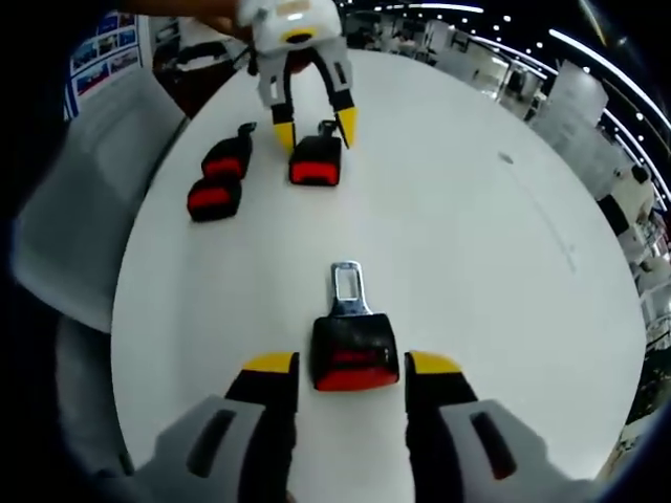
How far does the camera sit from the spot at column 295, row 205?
202 millimeters
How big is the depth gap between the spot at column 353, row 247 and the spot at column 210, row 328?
46 millimeters
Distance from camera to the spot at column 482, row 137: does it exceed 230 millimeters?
yes
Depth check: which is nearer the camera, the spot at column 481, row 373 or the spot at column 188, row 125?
the spot at column 481, row 373
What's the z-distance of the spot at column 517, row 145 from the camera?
395 millimeters
